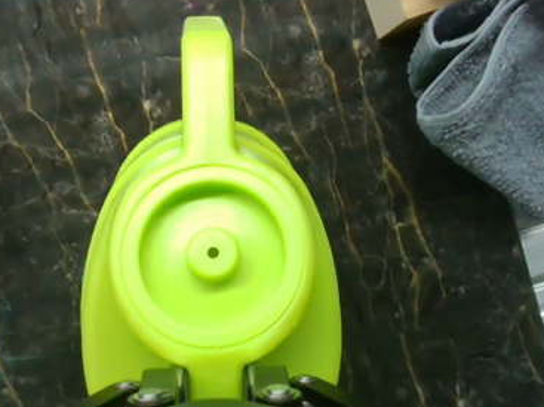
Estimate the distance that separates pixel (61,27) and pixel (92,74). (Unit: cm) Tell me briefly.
Straight line: 3.7 centimetres.
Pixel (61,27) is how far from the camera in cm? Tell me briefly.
43.0 centimetres, roughly.
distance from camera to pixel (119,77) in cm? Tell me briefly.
Depth: 43.6 centimetres.
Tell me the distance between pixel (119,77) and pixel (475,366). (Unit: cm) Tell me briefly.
It's about 31.1 centimetres.
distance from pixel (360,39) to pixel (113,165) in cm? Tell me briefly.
Close to 18.7 centimetres.
